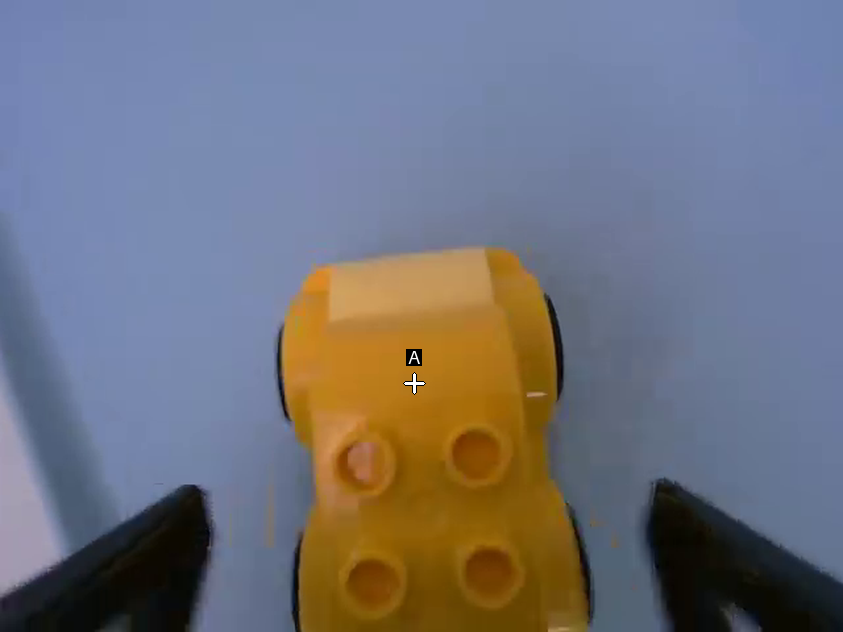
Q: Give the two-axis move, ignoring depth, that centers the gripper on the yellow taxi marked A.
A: 0.2 centimetres to the left and 2.5 centimetres up, roughly.
